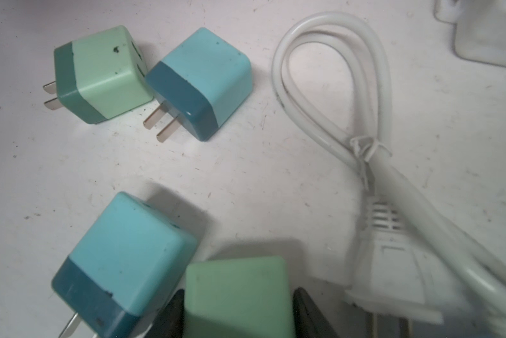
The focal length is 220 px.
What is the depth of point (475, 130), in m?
0.111
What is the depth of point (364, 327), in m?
0.093
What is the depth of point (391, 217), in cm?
9.1
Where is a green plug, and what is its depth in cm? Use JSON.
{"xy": [99, 87], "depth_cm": 11.8}
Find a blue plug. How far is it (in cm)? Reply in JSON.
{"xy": [117, 279], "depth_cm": 8.5}
